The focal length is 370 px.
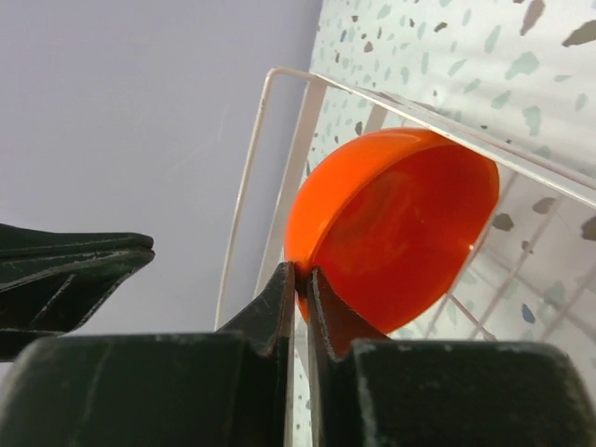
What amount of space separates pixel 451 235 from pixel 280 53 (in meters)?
0.488

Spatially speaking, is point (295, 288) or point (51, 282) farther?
point (51, 282)

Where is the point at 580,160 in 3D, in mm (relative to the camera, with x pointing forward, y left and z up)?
(186, -141, 35)

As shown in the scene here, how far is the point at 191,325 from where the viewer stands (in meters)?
0.728

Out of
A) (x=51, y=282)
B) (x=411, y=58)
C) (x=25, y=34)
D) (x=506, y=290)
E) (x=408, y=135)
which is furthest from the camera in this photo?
(x=25, y=34)

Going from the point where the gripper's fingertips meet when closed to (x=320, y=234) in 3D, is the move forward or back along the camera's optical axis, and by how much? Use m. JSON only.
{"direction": "back", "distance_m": 0.022}

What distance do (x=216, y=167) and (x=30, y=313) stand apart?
452 mm

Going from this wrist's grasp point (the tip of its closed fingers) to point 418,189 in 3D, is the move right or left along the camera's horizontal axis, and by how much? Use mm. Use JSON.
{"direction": "right", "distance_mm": 59}

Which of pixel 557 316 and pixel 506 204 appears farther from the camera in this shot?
pixel 506 204

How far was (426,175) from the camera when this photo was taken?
0.178 m

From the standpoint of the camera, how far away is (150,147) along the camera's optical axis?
576 mm

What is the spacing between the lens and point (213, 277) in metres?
0.701

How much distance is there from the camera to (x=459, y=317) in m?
0.253

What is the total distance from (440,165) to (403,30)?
0.768ft

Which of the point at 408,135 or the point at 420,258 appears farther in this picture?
the point at 420,258

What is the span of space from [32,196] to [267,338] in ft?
2.081

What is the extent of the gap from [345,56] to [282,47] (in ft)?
0.544

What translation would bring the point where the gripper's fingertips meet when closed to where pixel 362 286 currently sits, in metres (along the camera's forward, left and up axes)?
(0.046, -0.032, -0.013)

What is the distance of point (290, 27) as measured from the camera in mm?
567

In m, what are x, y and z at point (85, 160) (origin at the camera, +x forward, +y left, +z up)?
(0.556, 0.337, 0.105)

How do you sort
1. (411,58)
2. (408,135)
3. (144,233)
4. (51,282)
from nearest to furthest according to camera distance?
(408,135), (51,282), (411,58), (144,233)

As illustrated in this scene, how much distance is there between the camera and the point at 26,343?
0.668 feet

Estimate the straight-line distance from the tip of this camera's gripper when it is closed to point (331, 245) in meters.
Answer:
0.041

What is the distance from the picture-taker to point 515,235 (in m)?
0.218

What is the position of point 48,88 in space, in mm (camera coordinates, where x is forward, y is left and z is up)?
(506, 359, 198)

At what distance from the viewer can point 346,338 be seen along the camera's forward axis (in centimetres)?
7.7

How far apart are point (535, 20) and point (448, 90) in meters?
0.072
